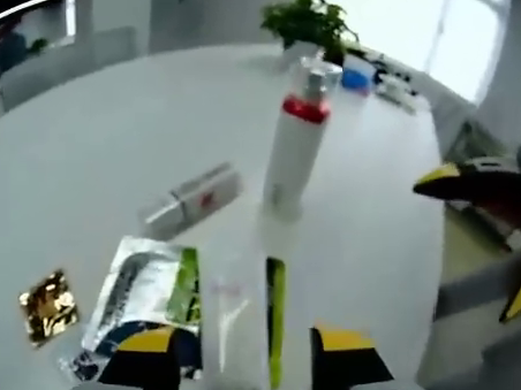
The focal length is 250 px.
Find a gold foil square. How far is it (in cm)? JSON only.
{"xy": [48, 306], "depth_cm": 16.9}
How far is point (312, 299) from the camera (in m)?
0.207
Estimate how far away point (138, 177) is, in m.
0.293
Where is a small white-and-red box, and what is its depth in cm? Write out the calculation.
Pixel: (194, 198)
Endpoints: (179, 186), (200, 221)
Span in pixels = √((200 - 179)² + (221 - 186)²) = 41 px
Actual span ≈ 4.2 cm
Distance from the camera = focal length × actual span / span in pixels = 250 × 4.2 / 41 = 25.6 cm
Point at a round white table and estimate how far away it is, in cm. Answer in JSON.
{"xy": [75, 161], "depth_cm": 31.1}
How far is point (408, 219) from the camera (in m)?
0.290
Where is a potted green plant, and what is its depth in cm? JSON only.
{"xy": [309, 21], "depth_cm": 62.8}
